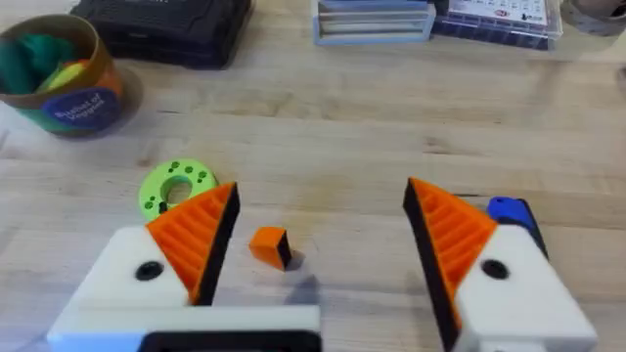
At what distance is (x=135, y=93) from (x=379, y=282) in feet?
1.40

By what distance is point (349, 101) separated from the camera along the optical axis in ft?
1.68

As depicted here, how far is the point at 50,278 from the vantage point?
1.294ft

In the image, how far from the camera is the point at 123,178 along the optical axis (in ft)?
1.49

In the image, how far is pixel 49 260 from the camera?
0.40m

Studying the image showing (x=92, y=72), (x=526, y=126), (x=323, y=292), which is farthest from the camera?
(x=526, y=126)

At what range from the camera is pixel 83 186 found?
1.473ft

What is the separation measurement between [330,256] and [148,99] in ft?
1.13

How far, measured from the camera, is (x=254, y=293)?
0.39 meters

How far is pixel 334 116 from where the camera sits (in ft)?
1.64

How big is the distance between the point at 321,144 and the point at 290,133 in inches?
1.80

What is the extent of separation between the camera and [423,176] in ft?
1.49

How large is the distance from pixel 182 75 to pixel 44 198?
242 mm

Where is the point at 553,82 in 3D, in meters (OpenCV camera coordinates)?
(0.347, -0.130, 0.527)

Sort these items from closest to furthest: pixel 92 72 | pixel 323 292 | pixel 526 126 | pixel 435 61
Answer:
pixel 323 292
pixel 92 72
pixel 526 126
pixel 435 61

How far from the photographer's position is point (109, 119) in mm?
484

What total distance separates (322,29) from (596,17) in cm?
42.6

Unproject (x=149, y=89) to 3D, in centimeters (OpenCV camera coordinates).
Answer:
(-24.6, -11.9, 52.4)

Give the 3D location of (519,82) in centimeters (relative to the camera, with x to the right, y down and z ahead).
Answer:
(29.8, -13.0, 52.7)

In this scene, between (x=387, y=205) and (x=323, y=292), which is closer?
(x=323, y=292)

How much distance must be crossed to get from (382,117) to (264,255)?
252 millimetres
